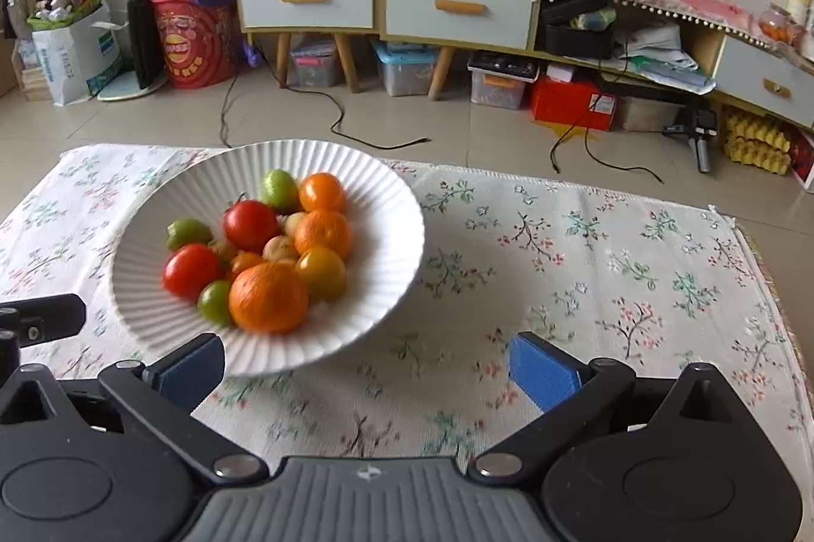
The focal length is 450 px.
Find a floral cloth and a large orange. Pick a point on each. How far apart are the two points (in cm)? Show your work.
Floral cloth: at (656, 286), depth ≈ 29.1 cm
Large orange: at (319, 192), depth ≈ 30.5 cm
Difference in the image plane ≈ 26.8 cm
Depth difference = 30.5 - 29.1 = 1.4 cm
Distance = √(difference in the image plane² + depth difference²) = √(26.8² + 1.4²) = 26.8 cm
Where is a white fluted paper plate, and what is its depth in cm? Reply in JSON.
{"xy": [385, 217], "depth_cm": 30.1}
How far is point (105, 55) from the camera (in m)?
1.33
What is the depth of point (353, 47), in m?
1.17
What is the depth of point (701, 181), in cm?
93.5
